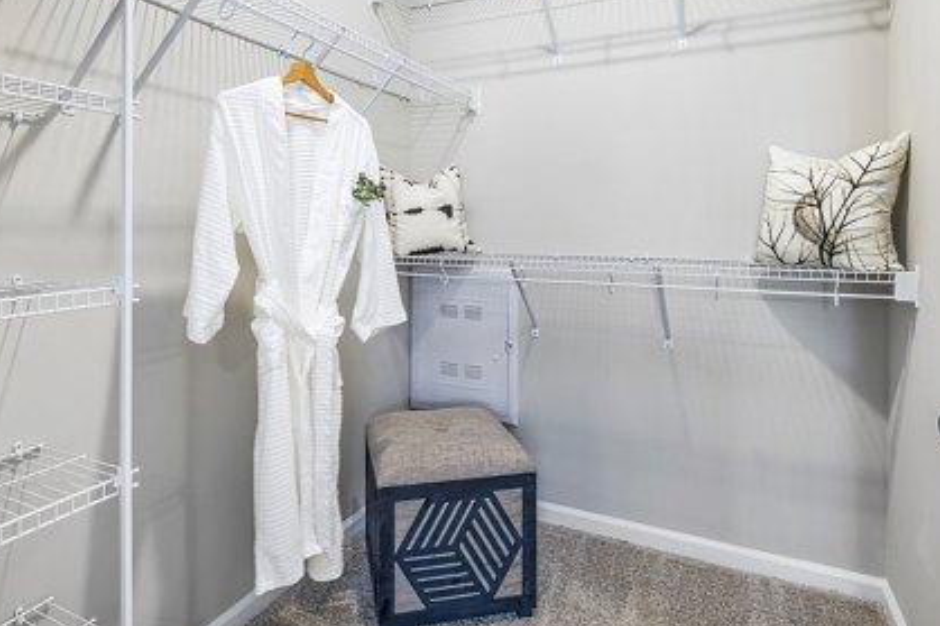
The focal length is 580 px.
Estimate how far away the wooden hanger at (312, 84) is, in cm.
160.1
